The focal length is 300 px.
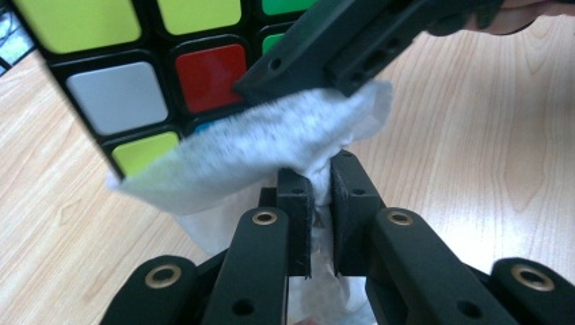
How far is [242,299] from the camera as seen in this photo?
4.9 centimetres

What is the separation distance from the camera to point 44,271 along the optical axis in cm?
19.4

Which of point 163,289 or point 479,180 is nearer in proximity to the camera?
point 163,289

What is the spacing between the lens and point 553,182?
189 mm

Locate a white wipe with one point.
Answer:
(258, 159)

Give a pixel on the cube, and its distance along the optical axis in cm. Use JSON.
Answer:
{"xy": [136, 67], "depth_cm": 5.5}

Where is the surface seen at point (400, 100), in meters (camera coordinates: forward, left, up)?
(0.234, -0.090, 0.049)

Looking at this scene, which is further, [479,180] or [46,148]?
[46,148]

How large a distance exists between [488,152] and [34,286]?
0.317 meters

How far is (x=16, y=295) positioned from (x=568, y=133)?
1.266ft

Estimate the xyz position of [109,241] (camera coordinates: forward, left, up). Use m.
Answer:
(0.200, 0.122, -0.054)

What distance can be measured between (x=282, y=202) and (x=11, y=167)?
282mm

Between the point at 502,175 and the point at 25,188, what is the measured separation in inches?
13.85

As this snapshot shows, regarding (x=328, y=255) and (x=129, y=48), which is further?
(x=328, y=255)

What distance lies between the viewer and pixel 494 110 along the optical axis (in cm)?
22.1

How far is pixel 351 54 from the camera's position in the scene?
0.062 meters

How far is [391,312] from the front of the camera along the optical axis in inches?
2.64

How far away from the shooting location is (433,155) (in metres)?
0.207

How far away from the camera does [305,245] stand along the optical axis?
0.262 ft
